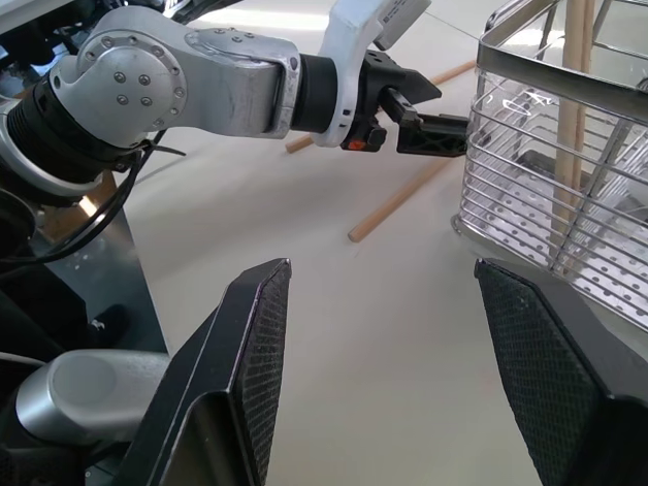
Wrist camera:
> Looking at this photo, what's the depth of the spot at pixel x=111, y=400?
about 15.4 inches
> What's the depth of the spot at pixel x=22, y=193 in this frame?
about 9.7 inches
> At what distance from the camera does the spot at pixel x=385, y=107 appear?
about 10.3 inches
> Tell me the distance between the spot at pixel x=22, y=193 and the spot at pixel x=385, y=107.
about 9.2 inches
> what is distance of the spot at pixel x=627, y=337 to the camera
about 8.5 inches
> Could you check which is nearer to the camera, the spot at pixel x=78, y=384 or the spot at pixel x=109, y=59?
the spot at pixel x=109, y=59
